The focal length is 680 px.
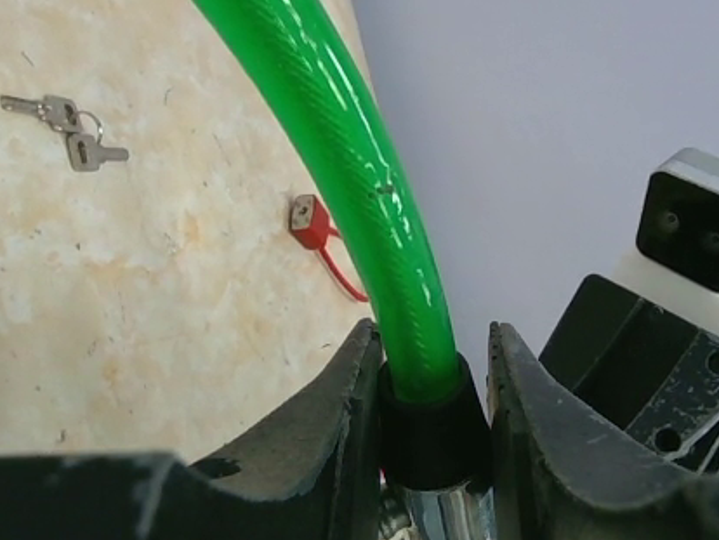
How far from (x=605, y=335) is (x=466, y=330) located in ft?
2.03

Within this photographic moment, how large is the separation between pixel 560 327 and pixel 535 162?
598 millimetres

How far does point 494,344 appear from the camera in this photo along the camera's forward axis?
0.13m

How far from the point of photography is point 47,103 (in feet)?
1.10

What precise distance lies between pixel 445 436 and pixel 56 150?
11.18 inches

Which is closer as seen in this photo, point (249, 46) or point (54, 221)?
point (249, 46)

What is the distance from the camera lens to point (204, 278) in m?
0.42

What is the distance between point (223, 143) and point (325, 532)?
0.43 m

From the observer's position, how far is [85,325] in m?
0.33

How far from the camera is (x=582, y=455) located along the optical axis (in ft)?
0.25

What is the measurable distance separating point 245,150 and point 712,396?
14.81 inches

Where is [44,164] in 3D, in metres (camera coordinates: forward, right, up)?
(0.328, -0.144, 0.049)

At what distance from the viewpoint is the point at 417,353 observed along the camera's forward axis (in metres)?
0.11

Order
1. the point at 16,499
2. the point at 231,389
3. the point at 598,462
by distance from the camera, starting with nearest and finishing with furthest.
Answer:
the point at 16,499 < the point at 598,462 < the point at 231,389

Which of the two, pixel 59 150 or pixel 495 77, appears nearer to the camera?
pixel 59 150

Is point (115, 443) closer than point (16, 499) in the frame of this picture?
No

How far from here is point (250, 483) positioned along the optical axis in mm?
69

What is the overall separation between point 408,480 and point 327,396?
0.097ft

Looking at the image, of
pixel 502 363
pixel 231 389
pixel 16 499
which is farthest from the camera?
pixel 231 389

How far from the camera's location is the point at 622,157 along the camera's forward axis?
29.91 inches

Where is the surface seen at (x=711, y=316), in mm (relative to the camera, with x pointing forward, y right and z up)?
(235, 128, -17)

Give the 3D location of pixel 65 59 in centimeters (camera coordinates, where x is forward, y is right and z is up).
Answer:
(35.7, -14.8, 10.6)

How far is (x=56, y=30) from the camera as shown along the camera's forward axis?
35.5 centimetres
